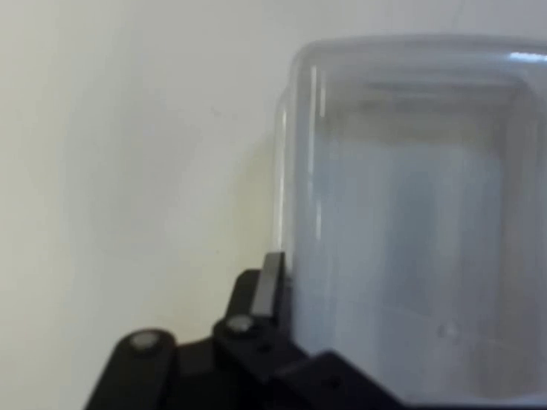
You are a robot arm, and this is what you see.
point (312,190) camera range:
210 millimeters
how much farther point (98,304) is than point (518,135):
36 millimeters
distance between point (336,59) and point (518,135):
73 millimeters
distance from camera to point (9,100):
233 millimeters
